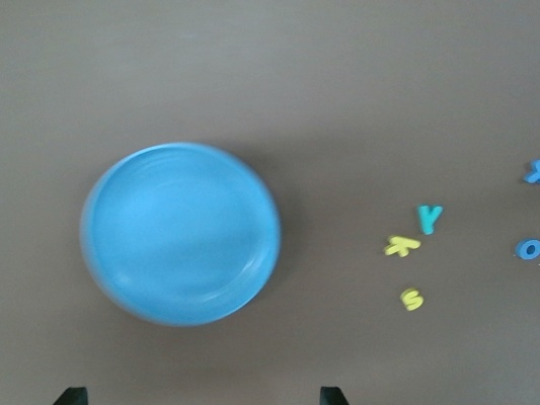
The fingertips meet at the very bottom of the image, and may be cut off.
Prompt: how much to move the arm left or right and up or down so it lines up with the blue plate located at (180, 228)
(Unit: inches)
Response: left 1.7 / up 2.4

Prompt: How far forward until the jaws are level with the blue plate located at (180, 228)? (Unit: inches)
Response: 10.3

